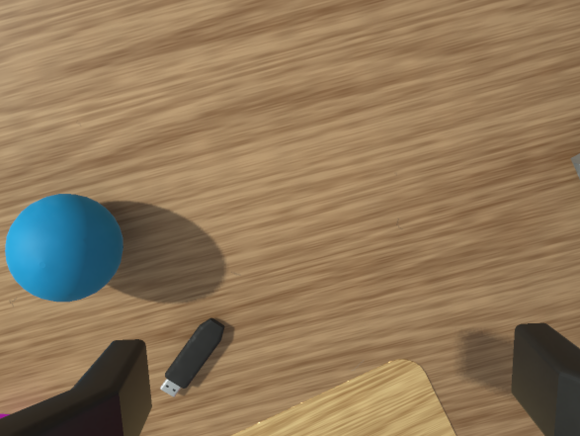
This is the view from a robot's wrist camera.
> How far are the spot at 507,46 and the plug near 193,356 from each other in cm? Leave out the unit.
19.2
> farther from camera: the ball near 63,247 or the spot at 23,388?
spot at 23,388
> Compute the depth of the plug near 193,356 in camera coordinates. Give it in cm. Leave out the unit.
23.7
> The spot at 507,46 — depth in cm? Leave out the unit.
21.2
> 10 cm — is the spot at 254,350 closer than that to the camera?
no
> depth from camera for the spot at 16,136
Give it in cm. Leave out the unit.
21.8
> How far back from the lens is the spot at 334,380 in cm? Leave out the unit.
24.7
